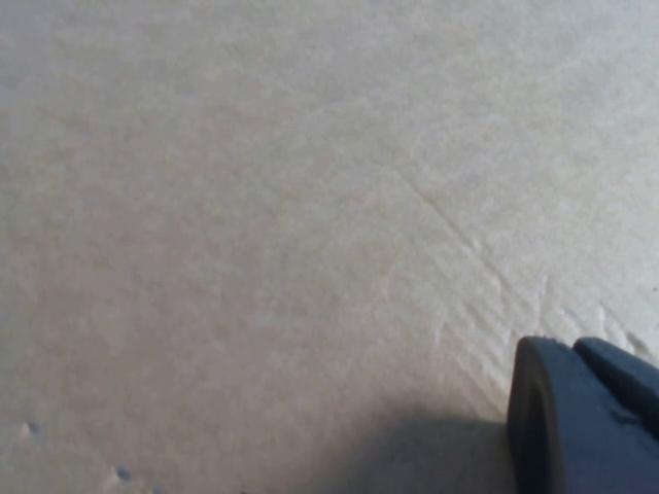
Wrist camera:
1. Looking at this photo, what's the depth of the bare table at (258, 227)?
about 12.5 centimeters
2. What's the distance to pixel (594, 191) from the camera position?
about 14.9 centimeters
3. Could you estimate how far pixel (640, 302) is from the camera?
about 13.5 centimeters
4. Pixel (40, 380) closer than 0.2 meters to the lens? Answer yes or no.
yes
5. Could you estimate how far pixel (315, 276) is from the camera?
about 12.1 centimeters
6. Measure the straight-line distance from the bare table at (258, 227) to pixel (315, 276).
about 1.5 centimeters
